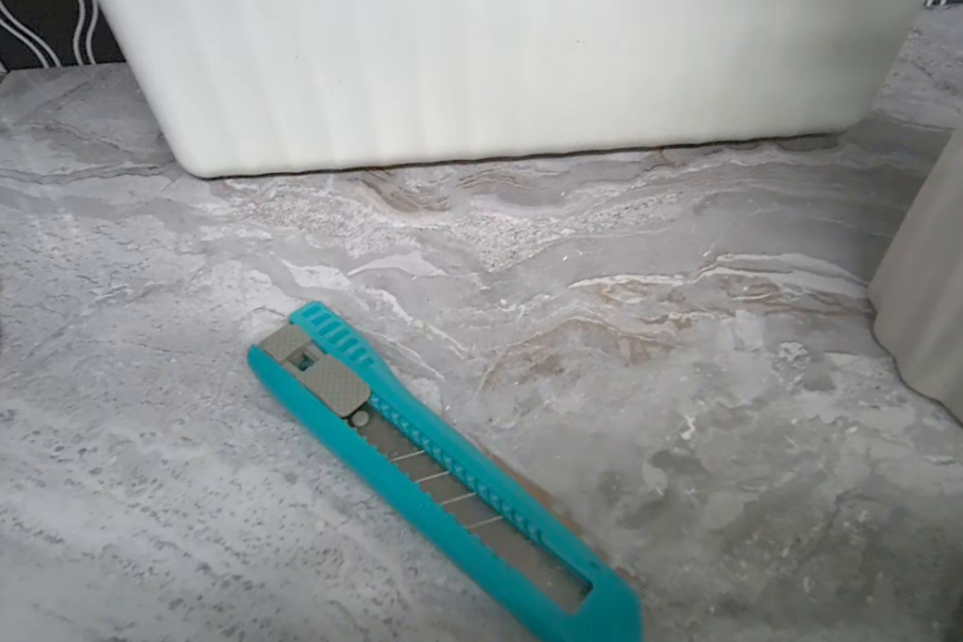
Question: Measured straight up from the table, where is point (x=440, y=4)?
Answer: 69 mm

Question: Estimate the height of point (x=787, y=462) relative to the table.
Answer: 0 mm

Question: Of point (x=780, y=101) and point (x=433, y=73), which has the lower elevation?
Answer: point (x=780, y=101)

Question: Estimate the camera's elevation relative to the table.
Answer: 160 mm

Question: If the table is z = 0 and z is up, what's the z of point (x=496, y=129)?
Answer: 19 mm

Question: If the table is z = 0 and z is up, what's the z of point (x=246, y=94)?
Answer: 41 mm

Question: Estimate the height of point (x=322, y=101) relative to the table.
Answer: 36 mm

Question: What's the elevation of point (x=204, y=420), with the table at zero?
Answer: 0 mm

